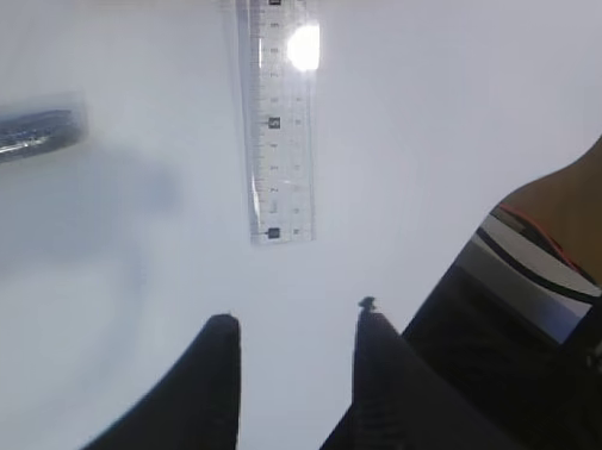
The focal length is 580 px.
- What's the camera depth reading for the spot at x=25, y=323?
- The depth is 245 mm.
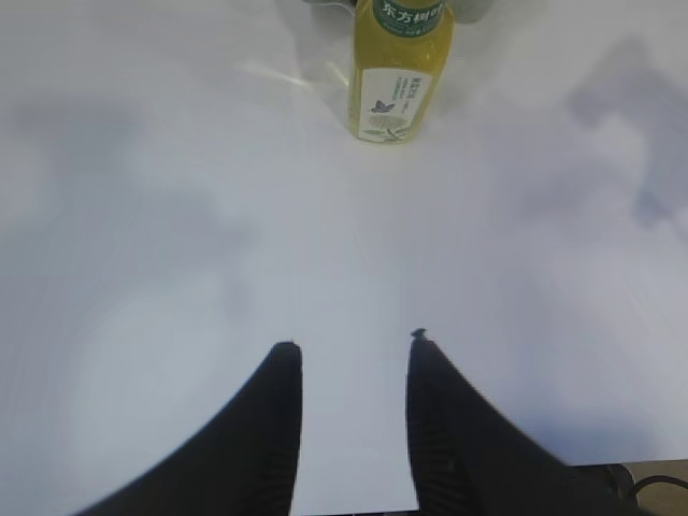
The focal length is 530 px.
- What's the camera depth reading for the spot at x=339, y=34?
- The depth is 468 mm.
